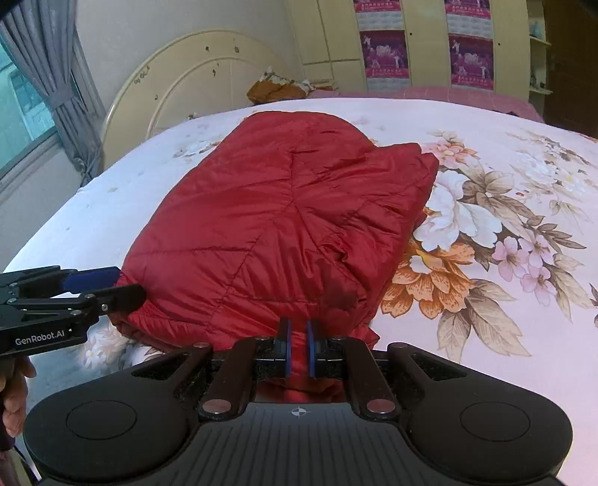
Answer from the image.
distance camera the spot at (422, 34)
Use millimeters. 1533 mm
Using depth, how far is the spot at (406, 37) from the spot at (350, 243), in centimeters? 243.7 cm
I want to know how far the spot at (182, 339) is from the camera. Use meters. 0.166 m
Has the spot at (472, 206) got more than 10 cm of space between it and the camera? yes
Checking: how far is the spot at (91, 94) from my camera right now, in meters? 0.767 m
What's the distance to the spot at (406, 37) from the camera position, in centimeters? 161.4 cm
